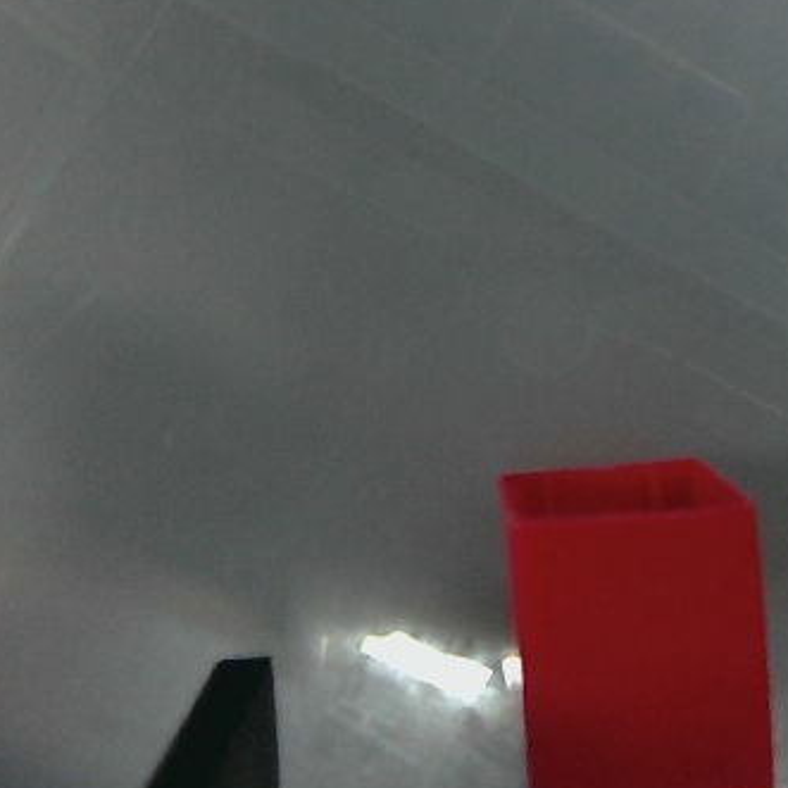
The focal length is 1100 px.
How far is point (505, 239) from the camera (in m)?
0.17
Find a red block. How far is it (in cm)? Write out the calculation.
Position in the image: (632, 558)
Opposite edges: (526, 666), (765, 645)
Apparent size = √((765 − 526)² + (666 − 645)²) = 240 px
Real size ≈ 3.0 cm
Distance from the camera = focal length × real size ÷ apparent size = 1100 × 3.0 ÷ 240 = 13.8 cm
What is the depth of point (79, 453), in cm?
16.0
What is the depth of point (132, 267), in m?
0.16
